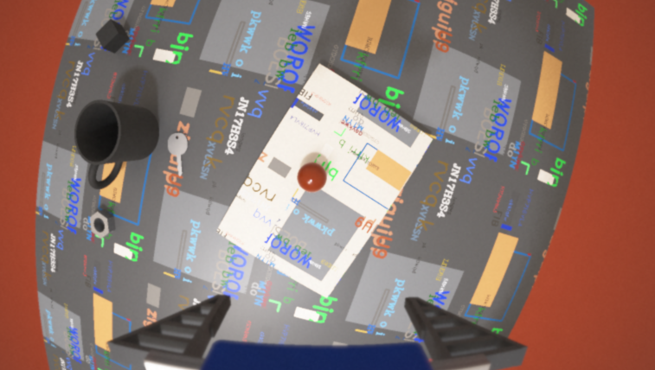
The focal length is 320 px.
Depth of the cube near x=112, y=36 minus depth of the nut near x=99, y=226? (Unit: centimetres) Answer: -5.2 centimeters
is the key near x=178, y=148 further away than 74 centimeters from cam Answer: no
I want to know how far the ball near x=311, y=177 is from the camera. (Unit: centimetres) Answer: 31.6 centimeters
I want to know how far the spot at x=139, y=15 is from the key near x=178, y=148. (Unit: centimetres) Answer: 19.3 centimeters
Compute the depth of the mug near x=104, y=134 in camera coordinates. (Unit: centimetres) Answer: 32.0 centimeters
